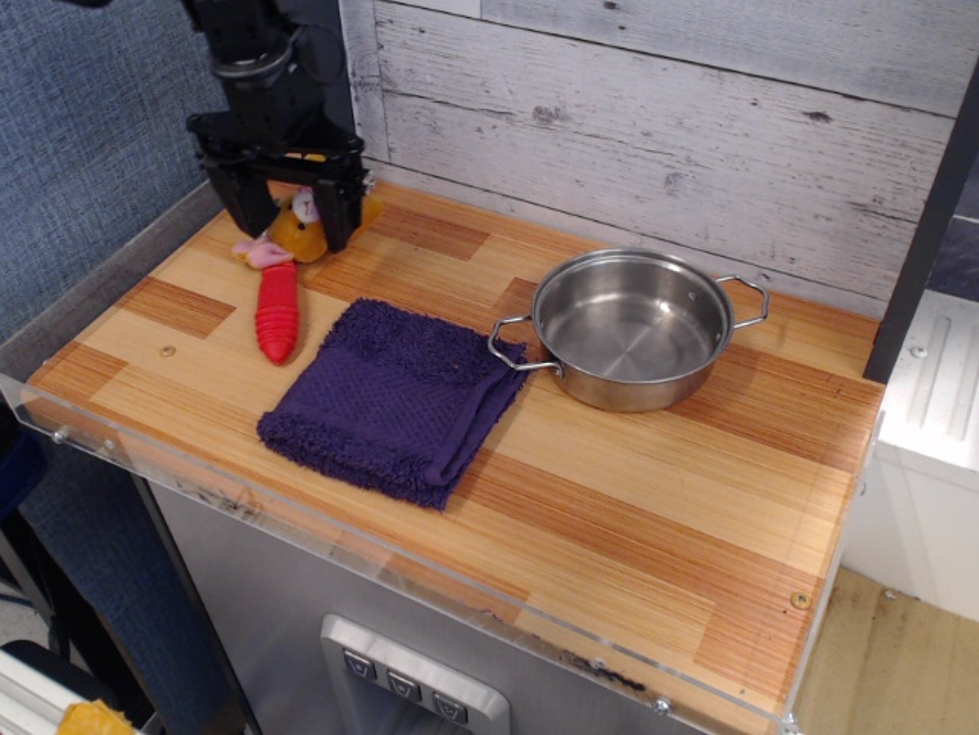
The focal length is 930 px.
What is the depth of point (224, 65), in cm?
43.6
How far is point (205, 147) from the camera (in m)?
0.500
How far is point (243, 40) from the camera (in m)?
0.426
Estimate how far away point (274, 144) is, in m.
0.467
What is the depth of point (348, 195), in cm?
48.6
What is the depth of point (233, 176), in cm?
49.8
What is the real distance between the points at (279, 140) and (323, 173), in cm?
2.7
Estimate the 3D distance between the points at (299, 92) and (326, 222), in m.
0.067
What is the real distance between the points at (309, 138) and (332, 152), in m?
0.018
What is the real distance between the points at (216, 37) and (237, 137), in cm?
6.1
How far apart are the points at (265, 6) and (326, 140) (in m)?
0.071
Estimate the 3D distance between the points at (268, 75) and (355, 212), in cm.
9.9
